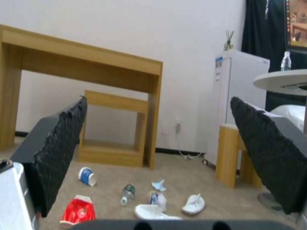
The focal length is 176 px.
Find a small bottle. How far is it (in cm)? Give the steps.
Location: (128, 193)
Endpoints: (126, 204), (130, 184)
Apparent size = sqrt((130 - 126)^2 + (204 - 184)^2) = 20 px
Physical size: about 12.7 cm
Distance from the camera = focal length * physical size / apparent size = 176 * 12.7 / 20 = 111.8 cm
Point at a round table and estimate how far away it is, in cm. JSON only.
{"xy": [290, 80], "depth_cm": 125.1}
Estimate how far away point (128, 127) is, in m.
2.320
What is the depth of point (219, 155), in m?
1.759
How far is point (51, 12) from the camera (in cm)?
209.3
